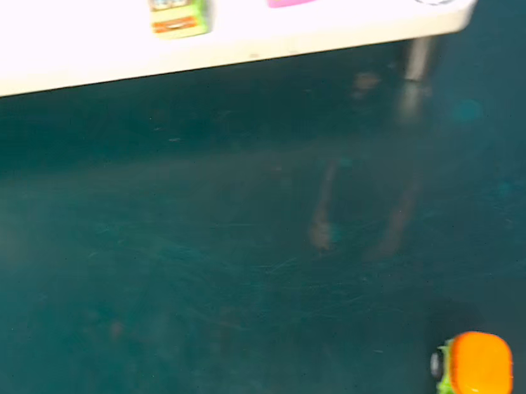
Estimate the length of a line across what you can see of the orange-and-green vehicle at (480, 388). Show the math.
Actual span ≈ 3.5 cm
Edges: (436, 387), (511, 390)
Span in the image = √((511 - 436)² + (390 - 387)²) = 75 px
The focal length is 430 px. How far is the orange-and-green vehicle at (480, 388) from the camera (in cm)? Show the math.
Distance = focal length · actual span / span in the image = 430 · 3.5 / 75 = 20.1 cm
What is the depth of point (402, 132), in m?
0.279
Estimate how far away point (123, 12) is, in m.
0.253
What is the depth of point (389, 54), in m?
0.299
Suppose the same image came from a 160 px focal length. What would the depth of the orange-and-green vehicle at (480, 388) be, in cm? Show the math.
Distance = focal length · actual span / span in the image = 160 · 3.5 / 75 = 7.5 cm
